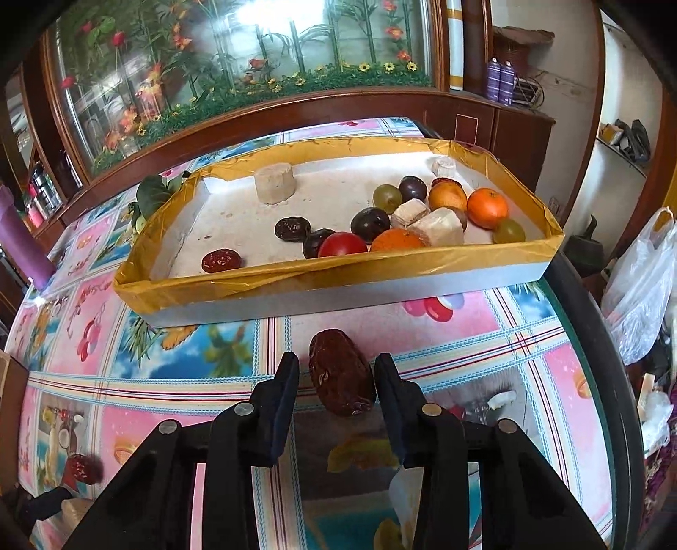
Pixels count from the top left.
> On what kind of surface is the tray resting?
The tray rests on a table covered with a colorful, fruit-patterned tablecloth.
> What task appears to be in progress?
Picking up a dried fruit
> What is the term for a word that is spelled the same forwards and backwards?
A palindrome
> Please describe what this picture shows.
A black two-fingered gripper is positioned around a wrinkled, dark reddish-brown dried fruit in front of a shallow, gold-edged tray holding assorted fruits and pale pieces on a colorful table.
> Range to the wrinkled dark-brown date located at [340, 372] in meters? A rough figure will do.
0.10 m
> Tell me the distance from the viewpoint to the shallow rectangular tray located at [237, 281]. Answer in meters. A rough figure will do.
0.11 m
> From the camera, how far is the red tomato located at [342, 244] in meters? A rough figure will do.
0.14 m
